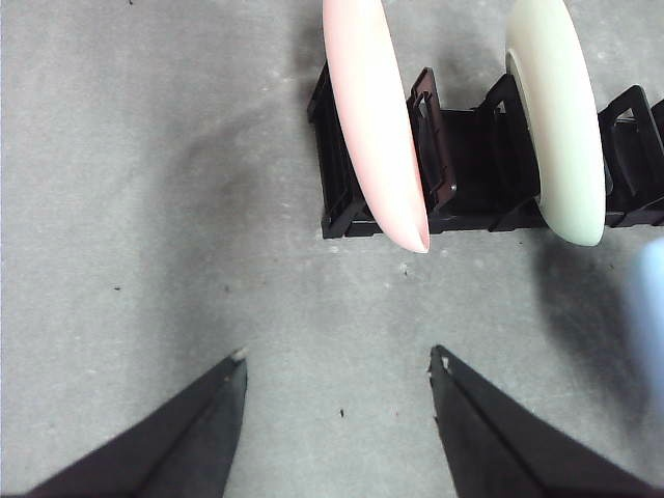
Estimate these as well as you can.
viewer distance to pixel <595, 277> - 444 millimetres
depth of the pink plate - 244 millimetres
